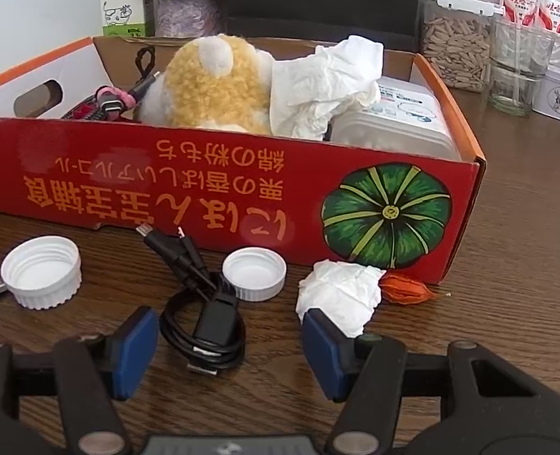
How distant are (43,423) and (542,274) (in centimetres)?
26.9

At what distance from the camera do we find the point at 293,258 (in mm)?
219

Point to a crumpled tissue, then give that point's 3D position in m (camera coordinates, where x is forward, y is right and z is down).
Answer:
(339, 295), at (0.180, 0.025, 0.028)

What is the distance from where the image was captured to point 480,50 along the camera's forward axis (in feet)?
1.640

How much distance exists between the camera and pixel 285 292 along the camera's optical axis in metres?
0.207

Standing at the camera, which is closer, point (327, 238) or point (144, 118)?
point (327, 238)

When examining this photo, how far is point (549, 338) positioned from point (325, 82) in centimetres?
17.0

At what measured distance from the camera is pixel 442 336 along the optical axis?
0.189 metres

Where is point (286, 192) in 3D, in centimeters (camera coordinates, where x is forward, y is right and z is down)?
(19.6, 0.3, -1.6)

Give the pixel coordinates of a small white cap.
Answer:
[254,273]

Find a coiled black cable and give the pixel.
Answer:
(202, 319)

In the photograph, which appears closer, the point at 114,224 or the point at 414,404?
the point at 414,404

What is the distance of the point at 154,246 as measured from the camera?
18.9 centimetres

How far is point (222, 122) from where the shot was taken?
0.208 m

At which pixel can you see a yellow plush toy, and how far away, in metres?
(215, 85), 0.211 metres

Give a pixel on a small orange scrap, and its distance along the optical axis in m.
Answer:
(406, 287), 0.199 m

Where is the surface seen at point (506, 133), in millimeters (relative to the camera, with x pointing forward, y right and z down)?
(416, 248, -98)

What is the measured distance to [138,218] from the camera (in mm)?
223

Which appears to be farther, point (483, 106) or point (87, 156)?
point (483, 106)

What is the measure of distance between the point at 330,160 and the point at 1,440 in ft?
0.523

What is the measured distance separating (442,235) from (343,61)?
0.307 ft

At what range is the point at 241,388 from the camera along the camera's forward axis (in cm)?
16.2
